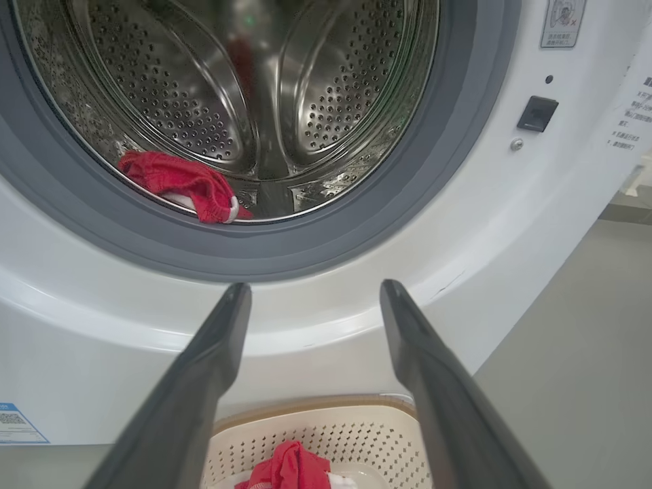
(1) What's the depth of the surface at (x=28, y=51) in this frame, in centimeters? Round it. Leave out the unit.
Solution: 20
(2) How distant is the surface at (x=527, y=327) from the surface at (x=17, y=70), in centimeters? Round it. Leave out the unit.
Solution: 87
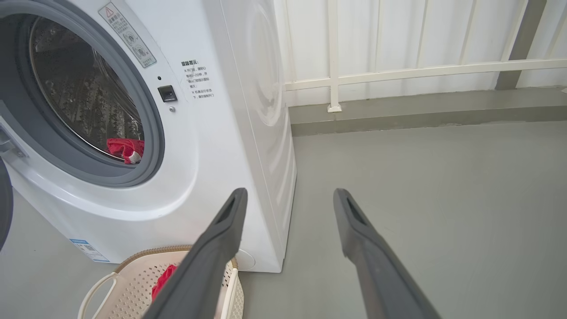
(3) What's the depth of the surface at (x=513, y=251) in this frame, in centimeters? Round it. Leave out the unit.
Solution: 46
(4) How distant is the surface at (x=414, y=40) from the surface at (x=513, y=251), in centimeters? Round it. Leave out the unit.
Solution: 89
